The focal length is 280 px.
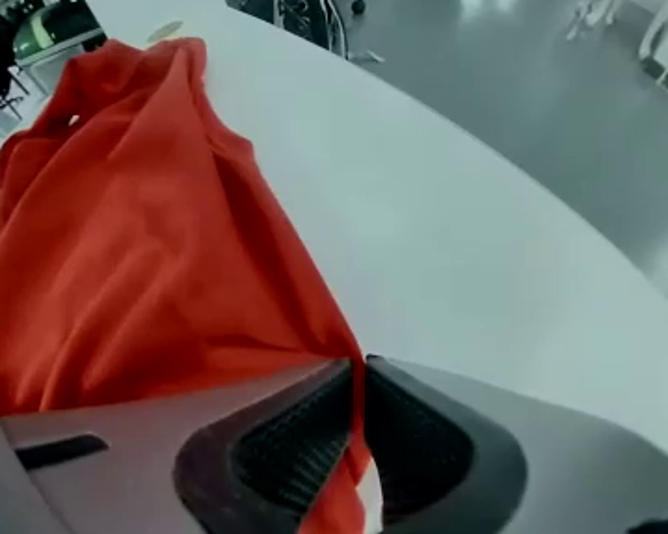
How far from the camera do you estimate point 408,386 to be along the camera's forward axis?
8.7 centimetres

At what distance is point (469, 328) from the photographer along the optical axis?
123 mm

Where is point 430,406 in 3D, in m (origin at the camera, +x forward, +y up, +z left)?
(0.074, -0.040, -0.026)

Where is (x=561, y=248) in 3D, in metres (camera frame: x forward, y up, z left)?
(0.125, 0.006, -0.122)

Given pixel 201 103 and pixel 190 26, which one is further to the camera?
pixel 190 26

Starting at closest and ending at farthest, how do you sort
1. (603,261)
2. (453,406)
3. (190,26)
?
(453,406), (603,261), (190,26)

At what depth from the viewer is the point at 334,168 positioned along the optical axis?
6.36 inches

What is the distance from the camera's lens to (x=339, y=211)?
152mm

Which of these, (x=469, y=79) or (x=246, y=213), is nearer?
(x=246, y=213)

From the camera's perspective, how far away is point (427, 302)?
130mm

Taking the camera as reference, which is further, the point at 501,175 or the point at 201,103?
the point at 201,103

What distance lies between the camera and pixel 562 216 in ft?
0.42

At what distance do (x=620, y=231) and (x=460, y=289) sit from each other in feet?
3.16

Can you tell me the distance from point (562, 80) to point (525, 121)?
0.42 metres

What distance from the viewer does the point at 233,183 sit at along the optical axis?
15.3 centimetres

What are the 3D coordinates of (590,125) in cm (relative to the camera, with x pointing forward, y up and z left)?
(73.2, 50.8, -98.3)

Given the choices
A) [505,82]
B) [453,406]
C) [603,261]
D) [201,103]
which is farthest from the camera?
[505,82]

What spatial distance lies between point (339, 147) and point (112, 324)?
17.1 cm

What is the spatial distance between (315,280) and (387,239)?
4.2 centimetres

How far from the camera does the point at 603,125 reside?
0.72 metres

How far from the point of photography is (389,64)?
93.3 cm

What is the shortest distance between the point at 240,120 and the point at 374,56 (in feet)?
3.56

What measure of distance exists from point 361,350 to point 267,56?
26.0 cm
